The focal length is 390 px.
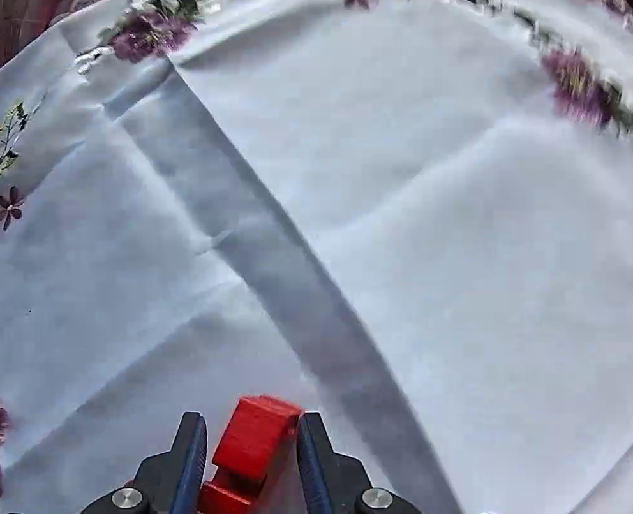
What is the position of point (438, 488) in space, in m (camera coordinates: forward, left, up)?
(0.114, -0.046, -0.077)

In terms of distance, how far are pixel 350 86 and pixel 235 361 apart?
0.496 ft

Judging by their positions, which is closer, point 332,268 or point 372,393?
point 372,393

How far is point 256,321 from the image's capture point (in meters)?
0.149

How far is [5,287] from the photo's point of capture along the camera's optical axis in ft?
0.558

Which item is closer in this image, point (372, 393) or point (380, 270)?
point (372, 393)

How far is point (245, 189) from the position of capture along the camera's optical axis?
17.4cm

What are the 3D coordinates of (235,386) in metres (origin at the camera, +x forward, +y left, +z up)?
(0.139, 0.030, -0.048)

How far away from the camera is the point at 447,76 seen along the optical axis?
0.648 ft

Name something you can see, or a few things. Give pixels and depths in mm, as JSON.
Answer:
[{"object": "white embroidered cloth", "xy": [419, 205], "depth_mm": 163}, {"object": "red plastic toy", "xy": [252, 454], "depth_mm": 97}]

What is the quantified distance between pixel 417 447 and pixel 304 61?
0.203 meters

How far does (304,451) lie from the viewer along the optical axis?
98mm

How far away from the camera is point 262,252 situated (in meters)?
0.160

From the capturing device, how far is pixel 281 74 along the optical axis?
0.205 metres

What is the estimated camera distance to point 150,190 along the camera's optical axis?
0.182 meters

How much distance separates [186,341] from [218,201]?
6.5cm

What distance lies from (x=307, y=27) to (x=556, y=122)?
157 mm

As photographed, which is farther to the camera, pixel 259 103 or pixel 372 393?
pixel 259 103
